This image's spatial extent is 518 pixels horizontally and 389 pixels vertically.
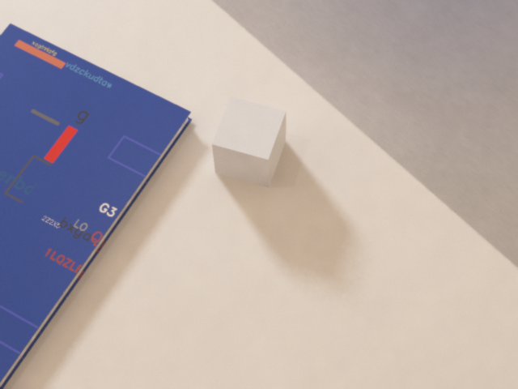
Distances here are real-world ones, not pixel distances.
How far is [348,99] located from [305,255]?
108.6 cm

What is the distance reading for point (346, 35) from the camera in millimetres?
1712

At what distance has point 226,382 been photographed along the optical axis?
0.56m

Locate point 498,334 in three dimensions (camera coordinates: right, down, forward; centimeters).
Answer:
(12.8, 7.5, 56.7)

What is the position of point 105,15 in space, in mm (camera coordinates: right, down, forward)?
(-97, -112, 670)

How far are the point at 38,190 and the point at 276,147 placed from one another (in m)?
0.14

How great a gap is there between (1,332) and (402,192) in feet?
0.77

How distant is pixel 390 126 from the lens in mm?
1631

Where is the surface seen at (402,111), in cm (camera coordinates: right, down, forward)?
(22.2, -12.8, 164.3)

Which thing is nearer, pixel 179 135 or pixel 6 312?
pixel 6 312

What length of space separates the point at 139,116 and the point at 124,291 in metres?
0.11

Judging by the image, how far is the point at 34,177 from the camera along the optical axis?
1.986 feet

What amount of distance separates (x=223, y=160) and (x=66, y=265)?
10.5 centimetres

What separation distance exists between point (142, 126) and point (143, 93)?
0.074ft

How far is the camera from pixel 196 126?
2.070 ft

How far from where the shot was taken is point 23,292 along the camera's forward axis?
1.878 ft

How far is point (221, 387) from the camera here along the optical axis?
557mm

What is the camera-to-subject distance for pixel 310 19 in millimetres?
1728

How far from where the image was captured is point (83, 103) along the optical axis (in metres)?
0.63
